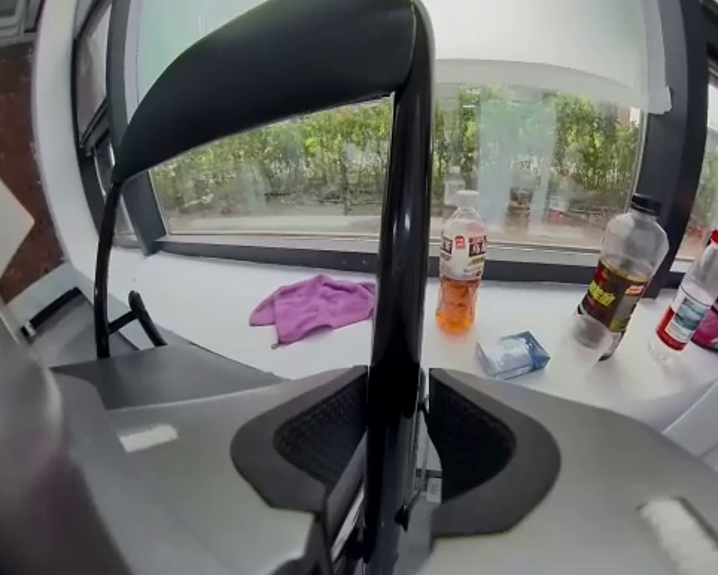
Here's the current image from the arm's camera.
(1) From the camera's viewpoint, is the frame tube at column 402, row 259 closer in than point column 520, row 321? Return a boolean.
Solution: true
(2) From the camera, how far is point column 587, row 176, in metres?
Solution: 0.290 metres
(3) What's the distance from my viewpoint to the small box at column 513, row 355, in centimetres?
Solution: 23.8 centimetres
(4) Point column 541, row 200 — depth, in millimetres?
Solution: 360 millimetres
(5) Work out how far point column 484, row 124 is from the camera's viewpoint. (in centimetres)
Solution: 32.6 centimetres
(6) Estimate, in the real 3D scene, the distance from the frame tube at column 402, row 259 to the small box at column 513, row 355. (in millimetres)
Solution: 246 millimetres
